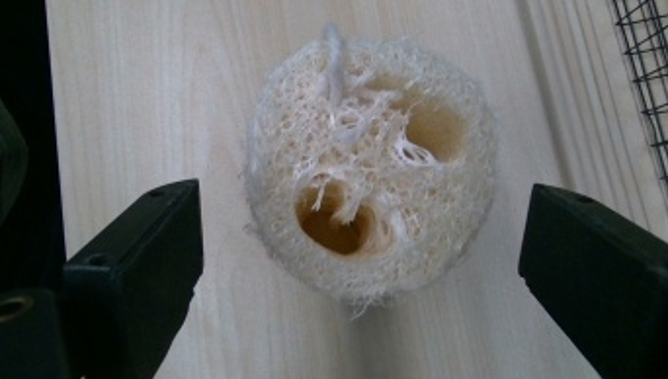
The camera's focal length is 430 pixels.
What depth does the camera see the surface at (346, 266) at? No need to be exact.
4 inches.
Depth reading at the surface at (522, 147)? No need to be exact.
7 inches.
How far away does the surface at (65, 204) sit from the point where this was shot? No need to be exact.
7 inches.
Depth to the surface at (616, 174), please. No need to be exact.
7 inches.
Is the surface at (598, 159) more distant from the camera than 3 inches? Yes or no?
Yes.
depth of the surface at (584, 215)
No need to be exact.
3 inches.
Can you tell how far the surface at (627, 75) is from the camera? No need to be exact.
7 inches.
Straight-line distance, the surface at (584, 215) to the surface at (627, 75)? No need to be exact.
5 inches.
